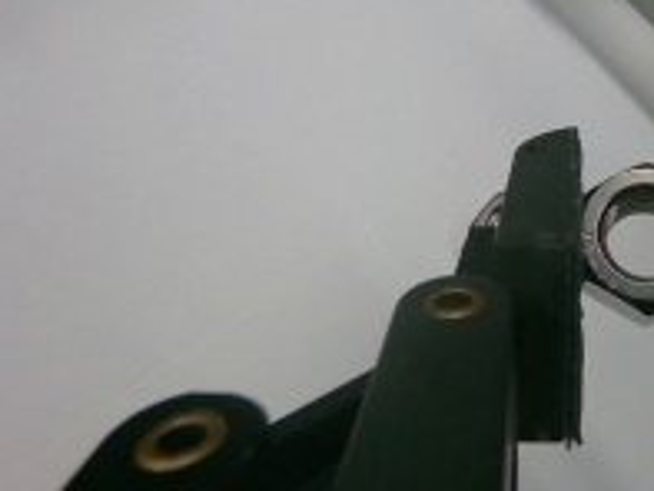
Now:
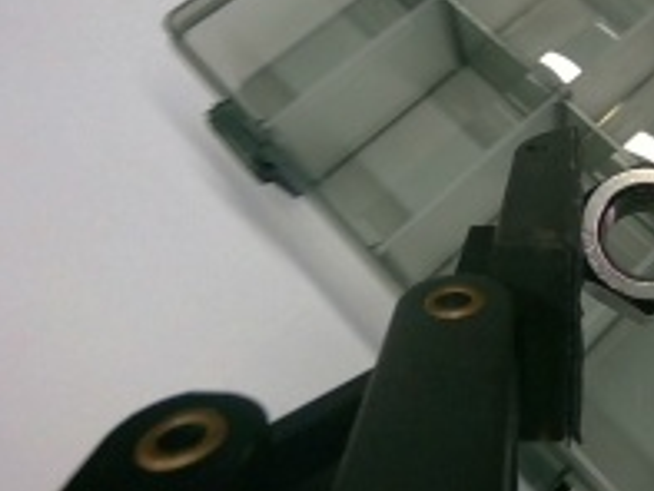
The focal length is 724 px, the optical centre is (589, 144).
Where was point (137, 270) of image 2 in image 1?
[421, 33]
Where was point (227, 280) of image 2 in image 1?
[510, 50]
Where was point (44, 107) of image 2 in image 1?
out of view
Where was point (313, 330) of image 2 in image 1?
[598, 103]
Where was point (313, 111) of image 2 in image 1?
out of view
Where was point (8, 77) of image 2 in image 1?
out of view
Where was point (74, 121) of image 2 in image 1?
out of view
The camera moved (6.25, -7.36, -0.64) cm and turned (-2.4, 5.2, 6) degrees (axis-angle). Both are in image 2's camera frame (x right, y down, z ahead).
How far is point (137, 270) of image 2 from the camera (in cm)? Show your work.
Match in image 1: (421, 33)
Lens distortion: small
Corrected for the turn = (421, 33) rotated by (2.4, -5.2, -6) degrees = (336, 21)
Disparity in y = 21 - 270 = -249 px
Pixels from centre = 21 - 144 = -123 px
Depth = (focal length · move down - pixels from centre · move ahead) / disparity = (724 · (-7.36) - (-123) · (-0.64)) / (-249) = (-5328.64 - 78.72) / (-249) = -5407.36 / (-249) = 21.7 cm
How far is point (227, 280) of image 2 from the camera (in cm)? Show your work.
Match in image 1: (510, 50)
Lens distortion: small
Corrected for the turn = (510, 50) rotated by (2.4, -5.2, -6) degrees = (431, 30)
Disparity in y = 30 - 280 = -250 px
Pixels from centre = 30 - 144 = -114 px
Depth = (focal length · move down - pixels from centre · move ahead) / disparity = (724 · (-7.36) - (-114) · (-0.64)) / (-250) = (-5328.64 - 72.96) / (-250) = -5401.6 / (-250) = 21.6 cm
